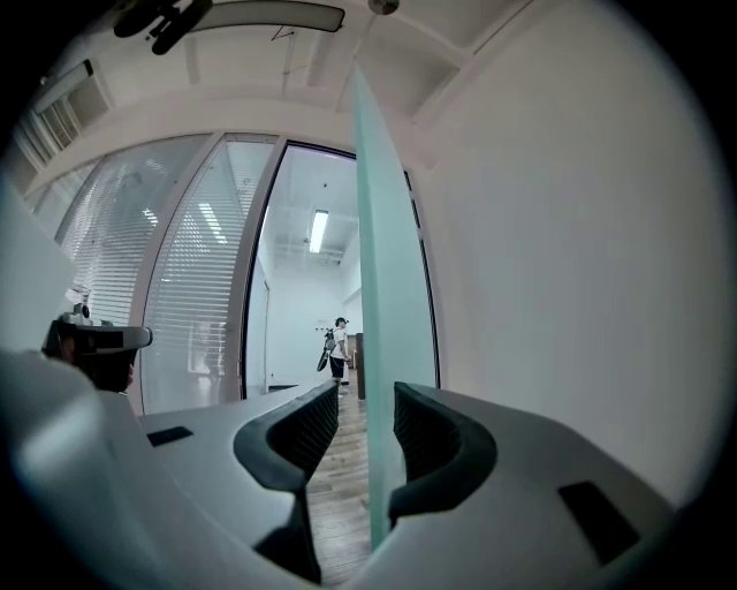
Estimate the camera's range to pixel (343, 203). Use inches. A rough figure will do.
Approximately 120in.
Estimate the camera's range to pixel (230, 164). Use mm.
Approximately 663mm.
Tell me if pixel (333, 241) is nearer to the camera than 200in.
Yes.
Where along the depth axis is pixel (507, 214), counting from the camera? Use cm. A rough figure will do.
Approximately 74cm.
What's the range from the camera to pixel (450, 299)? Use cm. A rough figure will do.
Approximately 95cm.
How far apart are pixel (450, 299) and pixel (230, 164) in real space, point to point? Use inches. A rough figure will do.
Approximately 57in.
